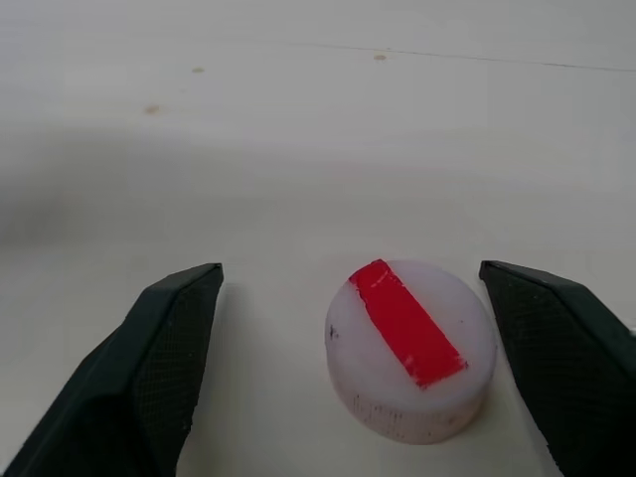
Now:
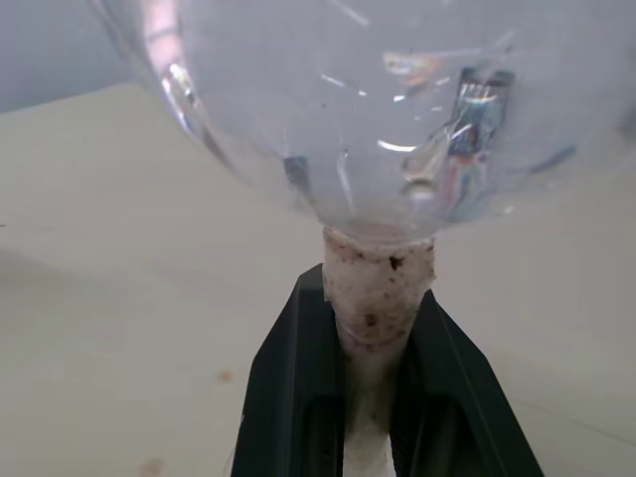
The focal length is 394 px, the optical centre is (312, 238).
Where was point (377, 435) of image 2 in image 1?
out of view
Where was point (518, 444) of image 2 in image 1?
on the gripper
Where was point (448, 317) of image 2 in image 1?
on the gripper
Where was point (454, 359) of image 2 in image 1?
on the gripper
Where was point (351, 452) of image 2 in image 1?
out of view
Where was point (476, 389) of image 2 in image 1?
on the gripper
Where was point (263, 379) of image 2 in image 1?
on the gripper
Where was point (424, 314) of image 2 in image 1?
on the gripper
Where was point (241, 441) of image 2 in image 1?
on the gripper
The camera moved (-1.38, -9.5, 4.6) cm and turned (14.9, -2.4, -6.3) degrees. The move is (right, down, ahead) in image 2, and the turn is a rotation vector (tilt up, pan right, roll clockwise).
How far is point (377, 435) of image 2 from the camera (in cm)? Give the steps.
In image 1: out of view, so can't triangulate
Depth by eye: about 7.1 cm
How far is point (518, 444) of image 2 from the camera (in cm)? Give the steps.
In image 1: it moves with the camera, so can't triangulate
Depth by eye: about 5.6 cm
